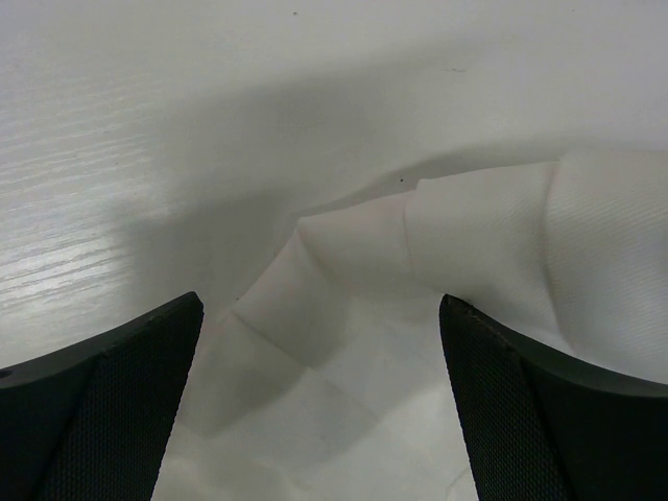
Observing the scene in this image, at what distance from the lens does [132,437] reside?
99 mm

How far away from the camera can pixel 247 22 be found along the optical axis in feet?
0.527

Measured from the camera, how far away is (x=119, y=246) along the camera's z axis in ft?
0.515

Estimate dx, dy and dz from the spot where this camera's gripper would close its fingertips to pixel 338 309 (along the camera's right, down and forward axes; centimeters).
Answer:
(0.8, 0.7, 3.0)

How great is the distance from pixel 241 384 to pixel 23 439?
116 millimetres

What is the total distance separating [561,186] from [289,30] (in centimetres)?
12.1

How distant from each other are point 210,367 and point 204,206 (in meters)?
0.068

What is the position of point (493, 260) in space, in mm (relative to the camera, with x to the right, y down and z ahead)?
(45, 2, 117)

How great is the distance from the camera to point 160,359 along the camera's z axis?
114mm

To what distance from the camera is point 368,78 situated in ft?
0.582

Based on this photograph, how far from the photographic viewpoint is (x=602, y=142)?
0.715ft

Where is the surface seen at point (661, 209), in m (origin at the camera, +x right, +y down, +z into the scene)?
(0.077, -0.011, 0.095)

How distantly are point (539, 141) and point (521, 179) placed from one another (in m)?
0.108

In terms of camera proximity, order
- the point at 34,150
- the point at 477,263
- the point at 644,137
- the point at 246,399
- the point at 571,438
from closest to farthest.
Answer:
the point at 571,438 < the point at 477,263 < the point at 34,150 < the point at 246,399 < the point at 644,137

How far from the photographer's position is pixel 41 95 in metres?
0.144

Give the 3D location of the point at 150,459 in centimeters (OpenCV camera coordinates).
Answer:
(-4.9, 5.5, 10.9)

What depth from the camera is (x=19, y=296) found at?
0.490 feet

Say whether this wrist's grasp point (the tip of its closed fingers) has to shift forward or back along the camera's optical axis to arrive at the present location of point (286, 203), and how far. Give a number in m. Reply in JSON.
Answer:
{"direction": "forward", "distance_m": 0.024}

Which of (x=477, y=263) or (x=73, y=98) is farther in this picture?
(x=73, y=98)

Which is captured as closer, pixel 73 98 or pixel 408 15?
pixel 73 98

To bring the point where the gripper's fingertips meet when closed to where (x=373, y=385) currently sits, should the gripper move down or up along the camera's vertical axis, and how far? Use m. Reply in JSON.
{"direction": "down", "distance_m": 0.046}

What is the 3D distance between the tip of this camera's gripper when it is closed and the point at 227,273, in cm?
4.4

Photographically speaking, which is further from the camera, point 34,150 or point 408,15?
point 408,15

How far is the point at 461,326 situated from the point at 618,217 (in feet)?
0.160

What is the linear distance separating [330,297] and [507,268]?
0.267ft

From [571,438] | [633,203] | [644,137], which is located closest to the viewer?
[571,438]

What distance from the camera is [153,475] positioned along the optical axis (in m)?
0.111
